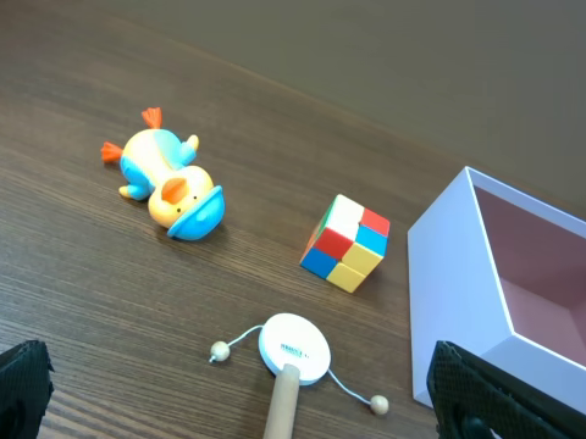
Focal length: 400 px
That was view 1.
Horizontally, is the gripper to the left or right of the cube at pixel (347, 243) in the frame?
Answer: left
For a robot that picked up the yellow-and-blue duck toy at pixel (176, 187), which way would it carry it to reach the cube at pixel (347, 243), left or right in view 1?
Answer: right
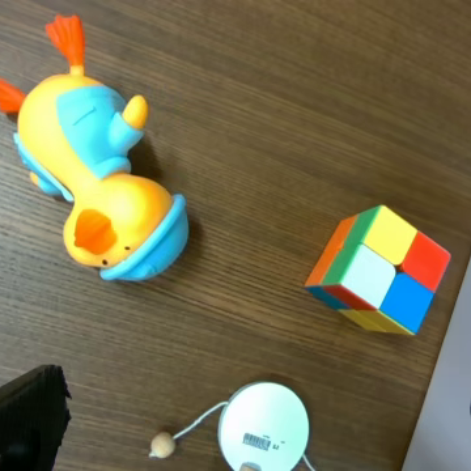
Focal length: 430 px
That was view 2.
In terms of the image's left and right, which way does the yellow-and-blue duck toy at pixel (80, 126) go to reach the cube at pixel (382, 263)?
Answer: right
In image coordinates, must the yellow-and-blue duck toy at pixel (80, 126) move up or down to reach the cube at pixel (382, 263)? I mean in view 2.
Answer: down
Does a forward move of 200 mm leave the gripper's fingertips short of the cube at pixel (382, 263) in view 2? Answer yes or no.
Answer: no
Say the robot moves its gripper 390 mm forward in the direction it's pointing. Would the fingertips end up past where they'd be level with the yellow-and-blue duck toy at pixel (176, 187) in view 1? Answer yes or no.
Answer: yes
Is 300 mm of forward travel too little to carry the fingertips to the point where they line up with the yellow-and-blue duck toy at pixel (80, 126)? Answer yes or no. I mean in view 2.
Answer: no
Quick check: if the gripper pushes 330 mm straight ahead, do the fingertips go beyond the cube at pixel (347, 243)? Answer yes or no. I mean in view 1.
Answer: yes
